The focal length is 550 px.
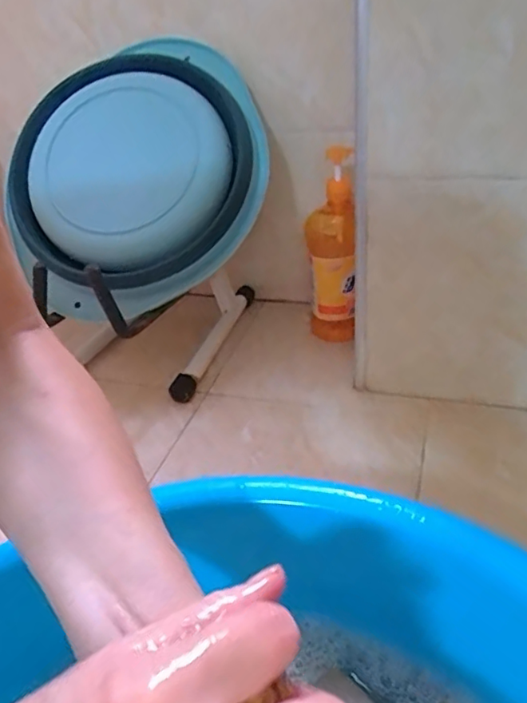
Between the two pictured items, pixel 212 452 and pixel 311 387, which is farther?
pixel 311 387

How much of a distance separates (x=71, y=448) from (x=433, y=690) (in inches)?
11.27

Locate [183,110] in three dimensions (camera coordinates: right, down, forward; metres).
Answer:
(-0.109, -0.326, 0.751)

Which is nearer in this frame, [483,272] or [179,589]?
[179,589]

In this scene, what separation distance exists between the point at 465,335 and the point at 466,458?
0.467 feet

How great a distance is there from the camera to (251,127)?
0.735 meters

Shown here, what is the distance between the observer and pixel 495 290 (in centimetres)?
59.5

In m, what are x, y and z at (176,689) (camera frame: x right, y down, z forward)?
(-0.024, 0.092, 0.151)

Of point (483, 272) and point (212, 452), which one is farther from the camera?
point (212, 452)

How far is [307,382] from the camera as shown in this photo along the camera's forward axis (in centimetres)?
76.5

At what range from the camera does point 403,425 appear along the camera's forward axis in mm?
679

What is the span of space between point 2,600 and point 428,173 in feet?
1.694

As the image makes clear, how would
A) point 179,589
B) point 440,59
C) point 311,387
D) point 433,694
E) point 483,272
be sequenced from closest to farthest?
1. point 179,589
2. point 433,694
3. point 440,59
4. point 483,272
5. point 311,387

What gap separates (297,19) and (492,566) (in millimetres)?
704

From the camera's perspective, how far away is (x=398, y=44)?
50.8 centimetres

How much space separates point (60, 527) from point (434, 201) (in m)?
0.467

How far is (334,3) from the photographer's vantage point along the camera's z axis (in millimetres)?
686

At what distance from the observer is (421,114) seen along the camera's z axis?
529mm

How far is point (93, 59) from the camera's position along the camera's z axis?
0.799m

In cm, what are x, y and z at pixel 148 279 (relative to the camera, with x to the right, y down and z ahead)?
(-14.4, -9.1, 69.6)

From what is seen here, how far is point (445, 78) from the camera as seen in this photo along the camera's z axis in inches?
20.43

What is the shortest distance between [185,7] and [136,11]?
0.237 ft

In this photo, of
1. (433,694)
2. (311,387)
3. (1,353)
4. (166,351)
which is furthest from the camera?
(166,351)
